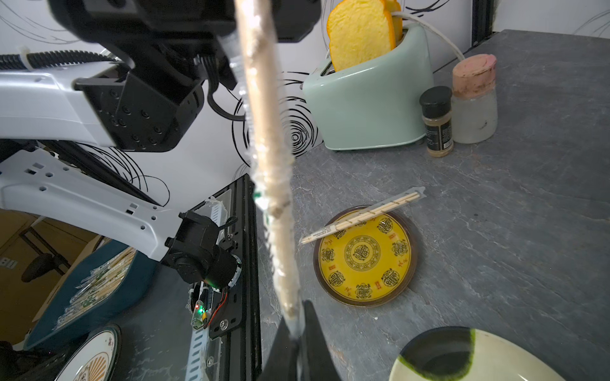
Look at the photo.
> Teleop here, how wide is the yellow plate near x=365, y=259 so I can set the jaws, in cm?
14.0
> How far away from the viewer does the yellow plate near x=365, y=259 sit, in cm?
31.7
